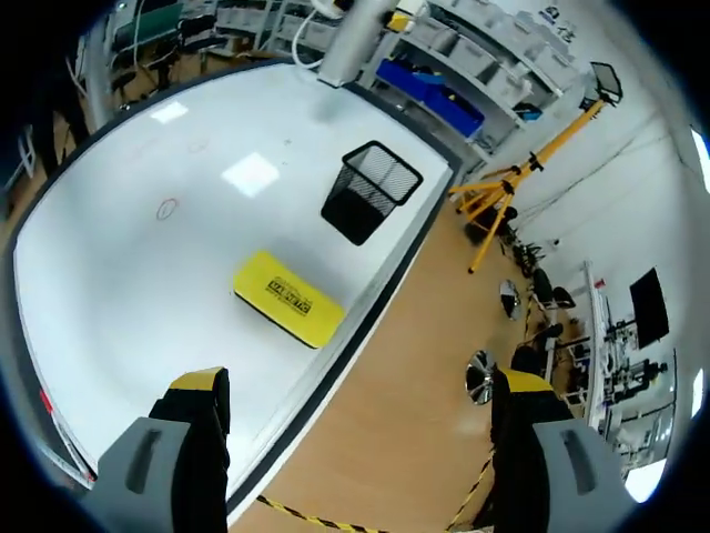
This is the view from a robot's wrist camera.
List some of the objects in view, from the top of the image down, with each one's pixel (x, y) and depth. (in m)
blue plastic bin: [397, 76], 1.217 m
blue plastic bin: [467, 122], 1.273 m
black mesh pen holder: [373, 180], 0.286 m
yellow magnetic eraser: [266, 284], 0.209 m

